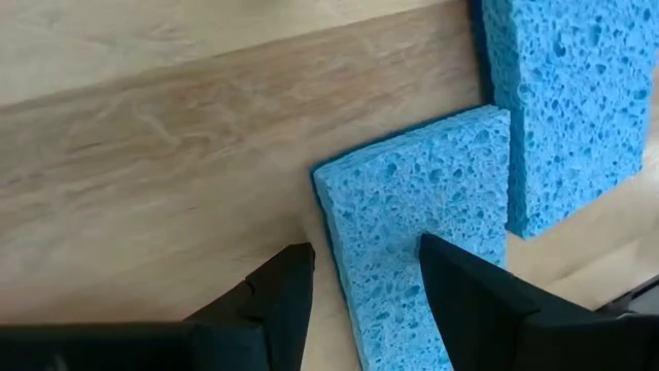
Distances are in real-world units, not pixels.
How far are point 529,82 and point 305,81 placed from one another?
0.227 feet

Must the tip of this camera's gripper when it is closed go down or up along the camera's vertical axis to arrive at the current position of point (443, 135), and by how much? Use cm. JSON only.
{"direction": "up", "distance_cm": 3.4}

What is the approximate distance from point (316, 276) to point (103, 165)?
68 millimetres

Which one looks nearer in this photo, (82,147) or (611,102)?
(82,147)

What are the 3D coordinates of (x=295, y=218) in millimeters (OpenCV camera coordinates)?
(-11, 9, 99)

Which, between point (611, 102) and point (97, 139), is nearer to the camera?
point (97, 139)

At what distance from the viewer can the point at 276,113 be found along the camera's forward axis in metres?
0.085

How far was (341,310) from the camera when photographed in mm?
120

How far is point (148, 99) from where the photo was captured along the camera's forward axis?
73 mm

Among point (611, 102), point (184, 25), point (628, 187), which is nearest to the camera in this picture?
point (184, 25)

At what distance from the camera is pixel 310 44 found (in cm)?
8.2

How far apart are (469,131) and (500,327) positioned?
0.057 metres

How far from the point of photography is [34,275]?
7.7 centimetres

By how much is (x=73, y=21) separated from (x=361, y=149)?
0.070 metres

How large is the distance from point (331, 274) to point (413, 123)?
2.20 inches

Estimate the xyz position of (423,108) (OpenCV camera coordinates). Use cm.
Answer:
(2.8, -2.5, 10.2)

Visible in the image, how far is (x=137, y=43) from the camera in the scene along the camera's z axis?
68mm

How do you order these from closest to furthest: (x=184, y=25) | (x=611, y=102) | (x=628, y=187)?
1. (x=184, y=25)
2. (x=611, y=102)
3. (x=628, y=187)

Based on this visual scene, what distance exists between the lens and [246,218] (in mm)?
93

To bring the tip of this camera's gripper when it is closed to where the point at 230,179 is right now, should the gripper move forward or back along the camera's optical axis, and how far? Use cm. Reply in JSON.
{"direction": "back", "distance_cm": 2.3}

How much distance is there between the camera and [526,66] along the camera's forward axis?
0.099 meters

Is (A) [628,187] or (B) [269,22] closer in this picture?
(B) [269,22]

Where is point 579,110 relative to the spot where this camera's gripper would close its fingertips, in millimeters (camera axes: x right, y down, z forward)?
(74, -46, 3)

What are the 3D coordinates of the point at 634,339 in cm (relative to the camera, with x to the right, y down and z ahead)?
(3.5, 1.7, 3.8)

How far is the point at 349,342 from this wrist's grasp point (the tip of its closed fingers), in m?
0.044

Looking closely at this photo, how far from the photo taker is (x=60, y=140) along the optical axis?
0.069 m
